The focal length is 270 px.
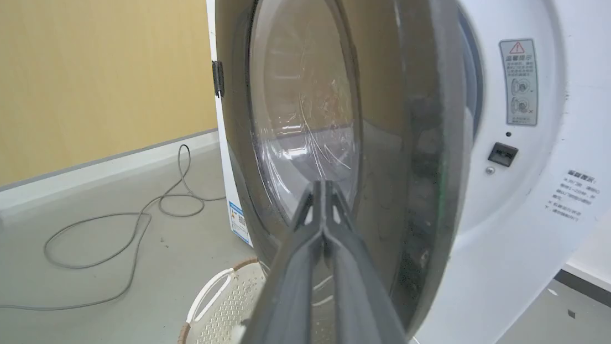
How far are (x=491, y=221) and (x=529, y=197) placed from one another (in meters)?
0.054

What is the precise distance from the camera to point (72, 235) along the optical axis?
2.544 feet

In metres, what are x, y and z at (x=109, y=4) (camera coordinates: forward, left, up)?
(0.817, 0.593, 0.506)

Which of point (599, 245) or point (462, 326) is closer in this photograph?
point (462, 326)

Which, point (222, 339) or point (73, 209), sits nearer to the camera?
point (222, 339)

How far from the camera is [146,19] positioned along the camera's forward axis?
0.900 m

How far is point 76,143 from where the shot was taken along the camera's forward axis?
2.982 feet

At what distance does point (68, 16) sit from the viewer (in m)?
0.765

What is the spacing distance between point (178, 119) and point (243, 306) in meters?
0.832

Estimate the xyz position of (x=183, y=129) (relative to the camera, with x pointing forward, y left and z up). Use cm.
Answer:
(114.9, 50.8, 17.9)

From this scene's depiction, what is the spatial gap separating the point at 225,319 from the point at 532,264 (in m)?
0.507

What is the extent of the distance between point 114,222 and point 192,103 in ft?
1.771

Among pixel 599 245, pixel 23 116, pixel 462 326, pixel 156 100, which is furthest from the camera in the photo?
pixel 156 100

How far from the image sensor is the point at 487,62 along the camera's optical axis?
26.0 centimetres

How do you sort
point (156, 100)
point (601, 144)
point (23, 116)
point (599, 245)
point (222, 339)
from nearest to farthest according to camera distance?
point (601, 144) → point (222, 339) → point (599, 245) → point (23, 116) → point (156, 100)

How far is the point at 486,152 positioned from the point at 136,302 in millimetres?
751

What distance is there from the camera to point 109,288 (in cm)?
64.7

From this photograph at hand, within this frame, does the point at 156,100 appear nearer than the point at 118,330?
No

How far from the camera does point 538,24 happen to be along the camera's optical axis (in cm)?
22.3

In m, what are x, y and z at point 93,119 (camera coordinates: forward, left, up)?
(0.914, 0.709, 0.176)

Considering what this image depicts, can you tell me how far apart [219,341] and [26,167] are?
0.846 meters

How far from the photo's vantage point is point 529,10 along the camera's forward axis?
22.4 cm

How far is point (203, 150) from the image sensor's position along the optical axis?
124.4 centimetres
